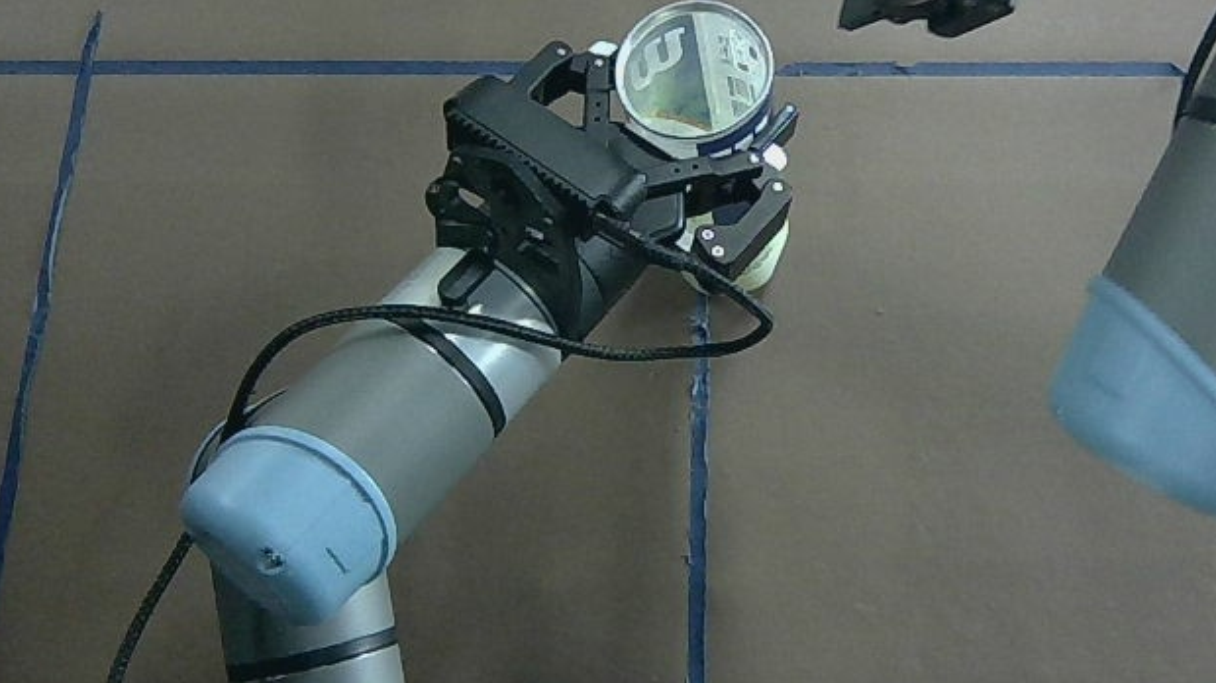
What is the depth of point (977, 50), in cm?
90.3
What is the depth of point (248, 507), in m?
0.502
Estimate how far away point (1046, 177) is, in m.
0.870
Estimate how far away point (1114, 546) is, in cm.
79.2
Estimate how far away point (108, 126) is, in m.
0.879
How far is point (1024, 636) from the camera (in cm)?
77.3
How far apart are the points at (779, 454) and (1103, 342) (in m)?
0.426
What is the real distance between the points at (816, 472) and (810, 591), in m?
0.068
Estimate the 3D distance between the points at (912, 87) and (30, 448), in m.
0.580
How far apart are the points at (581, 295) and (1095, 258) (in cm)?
39.5
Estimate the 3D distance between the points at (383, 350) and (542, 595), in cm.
28.5
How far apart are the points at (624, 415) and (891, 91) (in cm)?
27.2
